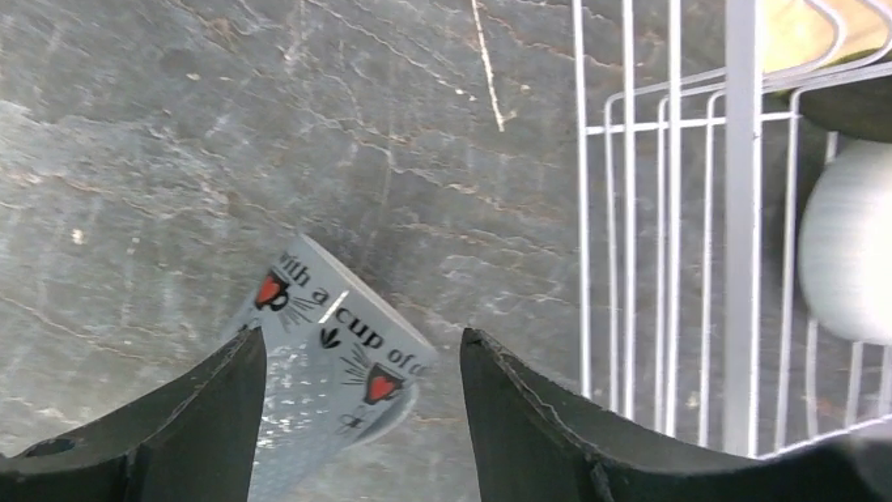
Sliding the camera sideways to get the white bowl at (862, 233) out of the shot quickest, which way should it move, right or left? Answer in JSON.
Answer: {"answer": "left"}
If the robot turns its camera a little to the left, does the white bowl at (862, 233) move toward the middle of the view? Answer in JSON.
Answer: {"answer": "no"}
